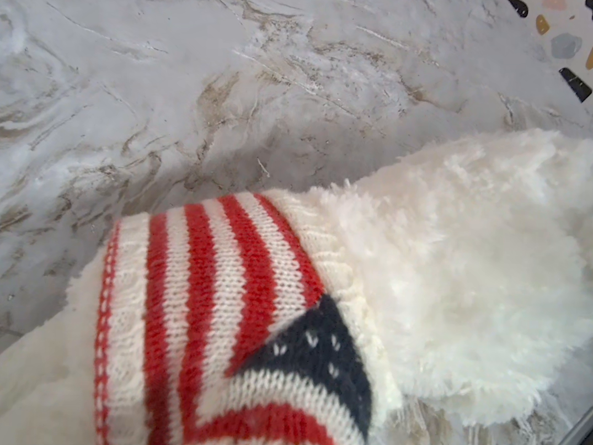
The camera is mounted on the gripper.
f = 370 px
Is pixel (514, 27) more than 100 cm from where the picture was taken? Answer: no
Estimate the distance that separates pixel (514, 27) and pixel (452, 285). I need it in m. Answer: 0.570
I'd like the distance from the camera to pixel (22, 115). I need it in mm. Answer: 254
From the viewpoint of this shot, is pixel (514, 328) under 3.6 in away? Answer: no
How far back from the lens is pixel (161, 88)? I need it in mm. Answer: 312
